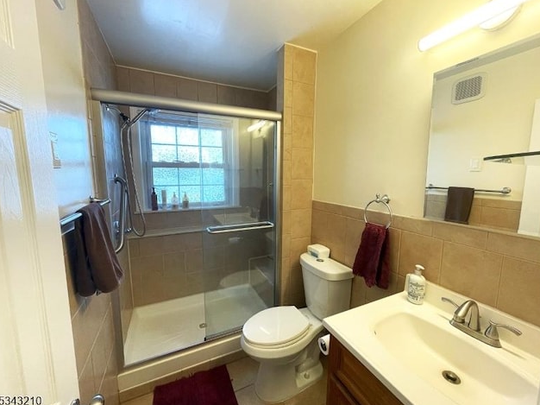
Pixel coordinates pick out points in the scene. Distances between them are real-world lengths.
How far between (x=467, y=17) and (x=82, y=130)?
1.71 metres

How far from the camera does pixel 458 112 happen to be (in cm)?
98

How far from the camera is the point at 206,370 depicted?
5.56 feet

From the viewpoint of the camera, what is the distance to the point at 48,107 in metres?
0.76

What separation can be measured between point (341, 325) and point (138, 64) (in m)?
2.46

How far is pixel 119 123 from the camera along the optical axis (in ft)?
6.32

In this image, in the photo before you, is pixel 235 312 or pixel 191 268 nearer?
pixel 235 312

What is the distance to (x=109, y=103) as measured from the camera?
4.25 feet

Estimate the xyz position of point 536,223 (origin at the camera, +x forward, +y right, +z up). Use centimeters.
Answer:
(78, 92, -7)

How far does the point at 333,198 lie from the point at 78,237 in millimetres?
1456

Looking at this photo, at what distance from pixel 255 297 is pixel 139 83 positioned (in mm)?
2241

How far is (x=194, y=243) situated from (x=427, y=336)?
2.05 meters

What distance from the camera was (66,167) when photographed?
2.95ft

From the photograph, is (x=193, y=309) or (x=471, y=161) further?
(x=193, y=309)

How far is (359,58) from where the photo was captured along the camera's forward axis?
1414 mm

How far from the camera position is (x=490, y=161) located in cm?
89

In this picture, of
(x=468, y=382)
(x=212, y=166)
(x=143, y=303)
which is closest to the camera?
(x=468, y=382)

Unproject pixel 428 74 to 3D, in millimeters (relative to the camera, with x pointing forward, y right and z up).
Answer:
(1073, 757, 611)

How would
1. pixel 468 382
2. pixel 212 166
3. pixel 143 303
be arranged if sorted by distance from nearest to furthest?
pixel 468 382
pixel 212 166
pixel 143 303

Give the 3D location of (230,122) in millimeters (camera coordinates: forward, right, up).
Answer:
(1758, -305, 624)

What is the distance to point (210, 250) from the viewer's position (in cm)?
189

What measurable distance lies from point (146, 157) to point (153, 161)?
0.07 metres

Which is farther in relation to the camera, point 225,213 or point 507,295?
point 225,213
